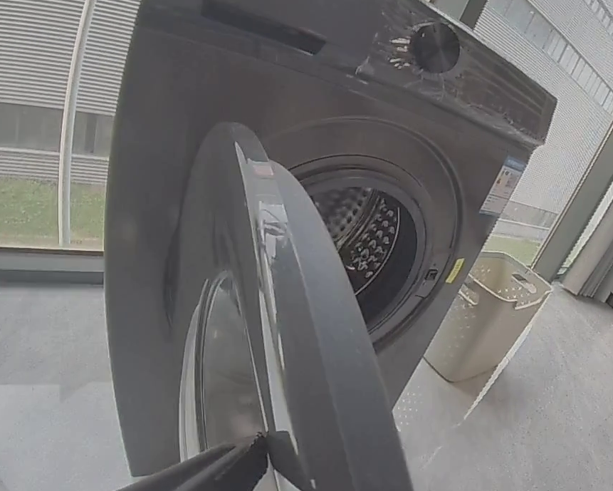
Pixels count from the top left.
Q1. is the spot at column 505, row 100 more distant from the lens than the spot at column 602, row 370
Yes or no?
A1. no

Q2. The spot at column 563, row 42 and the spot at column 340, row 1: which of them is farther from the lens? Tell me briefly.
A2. The spot at column 563, row 42 is farther.

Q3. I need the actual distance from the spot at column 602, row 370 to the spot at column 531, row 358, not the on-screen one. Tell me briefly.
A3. Just about 45.2 cm.

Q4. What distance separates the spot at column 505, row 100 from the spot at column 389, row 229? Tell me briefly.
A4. approx 26.4 cm

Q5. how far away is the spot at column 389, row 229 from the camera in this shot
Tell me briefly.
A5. I'd say 57.9 cm.

